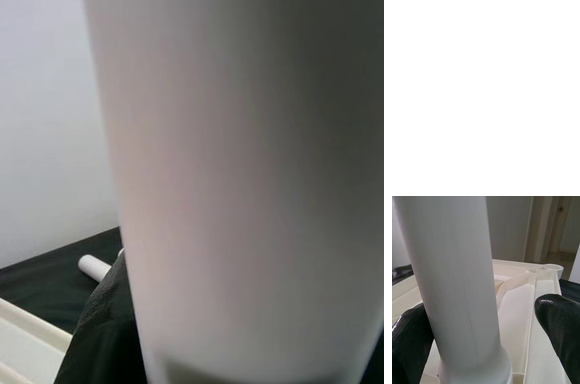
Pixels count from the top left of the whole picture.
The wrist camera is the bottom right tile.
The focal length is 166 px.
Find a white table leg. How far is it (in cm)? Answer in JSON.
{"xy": [458, 286], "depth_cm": 6.5}
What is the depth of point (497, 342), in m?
0.080
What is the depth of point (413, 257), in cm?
6.5
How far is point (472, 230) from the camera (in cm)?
6.1
